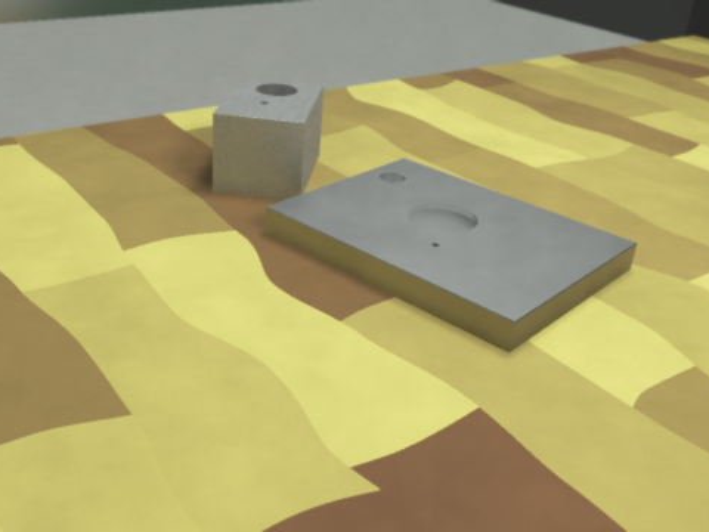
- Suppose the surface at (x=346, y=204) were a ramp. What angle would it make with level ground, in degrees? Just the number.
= 0
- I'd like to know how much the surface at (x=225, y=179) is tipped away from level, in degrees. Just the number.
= 90
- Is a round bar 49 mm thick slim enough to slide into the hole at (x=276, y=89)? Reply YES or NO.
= NO
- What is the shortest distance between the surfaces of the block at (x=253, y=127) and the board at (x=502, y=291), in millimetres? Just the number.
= 19
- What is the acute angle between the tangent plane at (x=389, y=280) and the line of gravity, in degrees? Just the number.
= 0
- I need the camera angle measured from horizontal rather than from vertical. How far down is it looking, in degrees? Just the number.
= 28
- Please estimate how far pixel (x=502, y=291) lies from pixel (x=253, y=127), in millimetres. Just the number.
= 191
